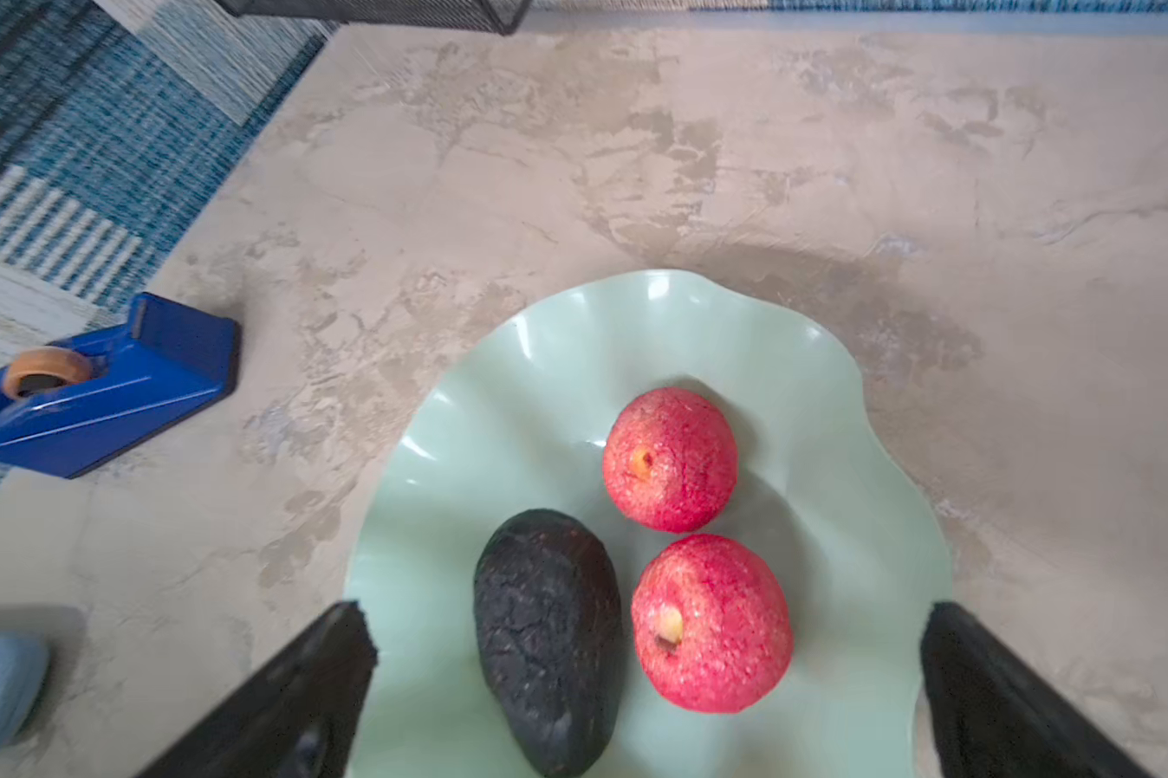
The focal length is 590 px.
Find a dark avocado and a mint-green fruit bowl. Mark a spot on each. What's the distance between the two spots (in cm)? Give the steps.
Dark avocado: pixel (547, 589), depth ≈ 21.9 cm
Mint-green fruit bowl: pixel (807, 762), depth ≈ 19.4 cm
Difference in the image plane ≈ 10.0 cm
Depth difference = 21.9 - 19.4 = 2.5 cm
Total distance = sqrt(difference in the image plane^2 + depth difference^2) = sqrt(10.0^2 + 2.5^2) = 10.3 cm
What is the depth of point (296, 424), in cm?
38.2
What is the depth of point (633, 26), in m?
0.451
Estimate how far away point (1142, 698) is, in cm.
19.5
